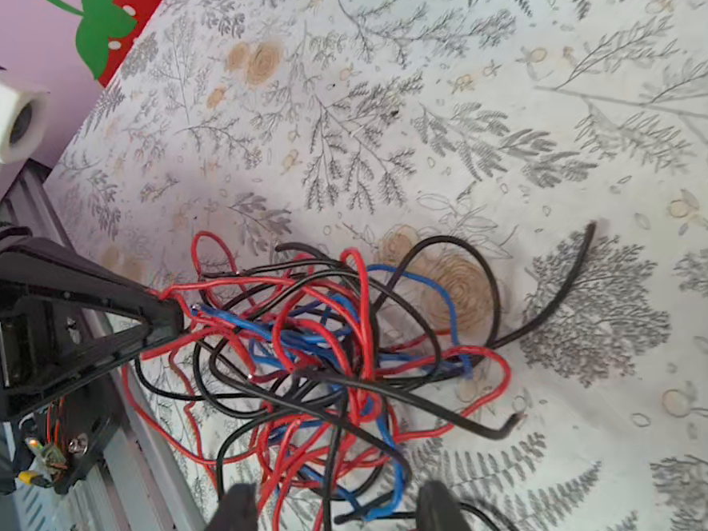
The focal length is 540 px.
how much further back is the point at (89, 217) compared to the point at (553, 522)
28.9 cm
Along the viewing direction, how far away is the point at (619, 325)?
22.4 cm
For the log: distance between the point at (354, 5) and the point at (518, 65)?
15.2 cm
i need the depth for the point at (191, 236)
40.6 cm
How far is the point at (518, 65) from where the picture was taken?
28.6 cm
